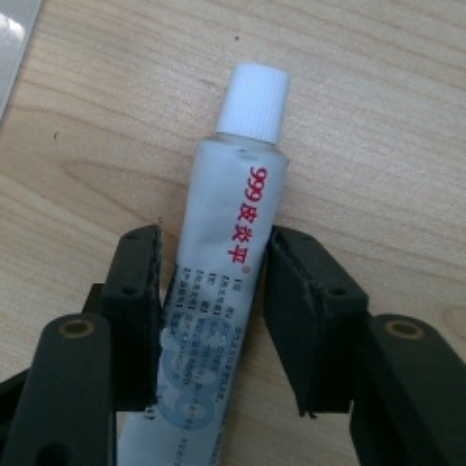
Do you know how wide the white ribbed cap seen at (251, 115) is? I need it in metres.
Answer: ~0.013 m
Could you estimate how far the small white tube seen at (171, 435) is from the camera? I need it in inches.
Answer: ~3.5 in
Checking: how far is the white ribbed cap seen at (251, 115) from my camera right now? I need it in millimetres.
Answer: ~93 mm
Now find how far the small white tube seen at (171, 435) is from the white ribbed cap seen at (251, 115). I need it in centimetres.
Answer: ~7.2 cm
